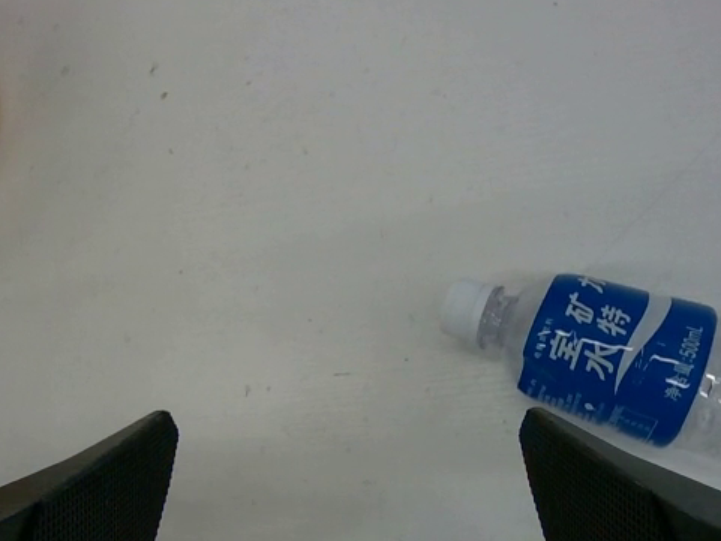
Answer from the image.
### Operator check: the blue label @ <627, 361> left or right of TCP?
right

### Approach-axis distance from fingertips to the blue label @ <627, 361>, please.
64 millimetres

